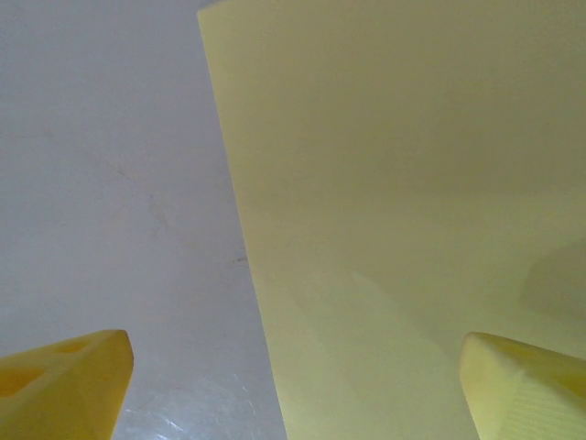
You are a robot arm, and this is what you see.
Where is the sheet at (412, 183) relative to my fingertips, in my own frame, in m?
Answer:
0.03 m right, 0.03 m up and 0.03 m forward.
